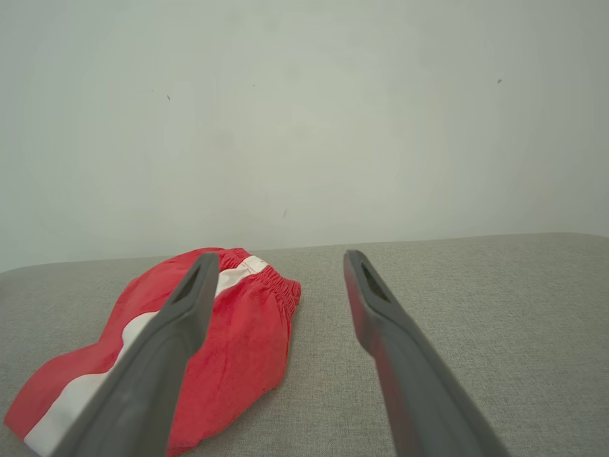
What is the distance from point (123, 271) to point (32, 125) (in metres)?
0.438

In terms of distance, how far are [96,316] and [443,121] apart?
1.955 ft

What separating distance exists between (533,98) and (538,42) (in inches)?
3.22

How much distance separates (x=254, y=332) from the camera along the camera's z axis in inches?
8.53

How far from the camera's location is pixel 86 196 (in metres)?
0.665

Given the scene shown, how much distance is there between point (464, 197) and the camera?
1.953 ft

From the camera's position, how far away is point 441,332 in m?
0.269

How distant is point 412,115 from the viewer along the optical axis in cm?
55.6

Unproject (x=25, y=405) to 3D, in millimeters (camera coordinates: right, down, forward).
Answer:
(-214, 135, 212)

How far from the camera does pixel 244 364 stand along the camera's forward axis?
0.200m

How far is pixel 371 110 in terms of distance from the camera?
1.832ft

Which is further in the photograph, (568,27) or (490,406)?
(568,27)

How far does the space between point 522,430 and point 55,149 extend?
0.850 metres

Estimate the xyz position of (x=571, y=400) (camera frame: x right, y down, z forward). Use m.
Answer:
(0.182, 0.117, 0.201)

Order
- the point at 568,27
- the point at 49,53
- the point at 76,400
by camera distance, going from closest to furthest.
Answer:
1. the point at 76,400
2. the point at 568,27
3. the point at 49,53

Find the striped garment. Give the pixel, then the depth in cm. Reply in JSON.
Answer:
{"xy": [248, 298], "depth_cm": 23.8}

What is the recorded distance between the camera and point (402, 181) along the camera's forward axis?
596mm

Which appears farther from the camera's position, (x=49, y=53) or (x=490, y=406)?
(x=49, y=53)
